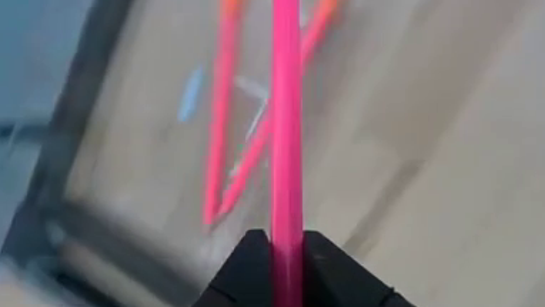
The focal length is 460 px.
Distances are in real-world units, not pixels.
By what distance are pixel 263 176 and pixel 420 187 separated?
0.11m

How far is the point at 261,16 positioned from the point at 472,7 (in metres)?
0.13

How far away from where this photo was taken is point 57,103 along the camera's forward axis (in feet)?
1.18

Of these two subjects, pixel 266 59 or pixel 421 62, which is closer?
pixel 421 62

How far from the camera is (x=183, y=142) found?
1.151ft

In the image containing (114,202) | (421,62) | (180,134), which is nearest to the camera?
(421,62)

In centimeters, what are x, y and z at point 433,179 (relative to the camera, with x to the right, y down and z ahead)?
(10.3, 1.7, 30.4)

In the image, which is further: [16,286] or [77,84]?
[16,286]

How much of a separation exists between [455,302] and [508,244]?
5.1 centimetres

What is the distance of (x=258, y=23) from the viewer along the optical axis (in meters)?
0.33

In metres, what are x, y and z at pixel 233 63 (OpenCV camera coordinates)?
(-0.029, -0.064, 0.332)

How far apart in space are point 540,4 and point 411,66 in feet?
0.25

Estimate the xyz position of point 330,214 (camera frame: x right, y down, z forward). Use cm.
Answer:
(4.0, 4.3, 32.5)

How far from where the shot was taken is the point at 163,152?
14.04 inches

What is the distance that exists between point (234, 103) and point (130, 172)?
0.11m

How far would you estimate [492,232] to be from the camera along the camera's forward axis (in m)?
0.30

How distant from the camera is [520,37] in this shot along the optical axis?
28.2 centimetres

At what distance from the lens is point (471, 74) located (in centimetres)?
29.1

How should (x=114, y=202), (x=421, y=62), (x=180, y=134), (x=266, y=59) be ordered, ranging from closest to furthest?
1. (x=421, y=62)
2. (x=266, y=59)
3. (x=180, y=134)
4. (x=114, y=202)

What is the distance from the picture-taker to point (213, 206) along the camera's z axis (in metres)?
0.35

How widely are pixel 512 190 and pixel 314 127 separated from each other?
0.427 feet

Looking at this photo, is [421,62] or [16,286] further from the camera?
[16,286]

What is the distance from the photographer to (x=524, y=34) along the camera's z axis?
28.1 centimetres
